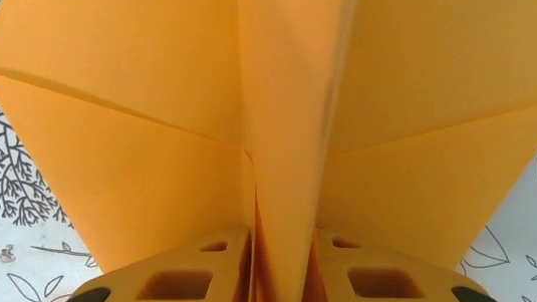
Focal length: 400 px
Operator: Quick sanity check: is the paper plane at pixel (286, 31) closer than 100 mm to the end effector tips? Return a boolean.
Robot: True
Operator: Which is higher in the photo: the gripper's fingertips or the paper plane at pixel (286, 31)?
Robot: The paper plane at pixel (286, 31)
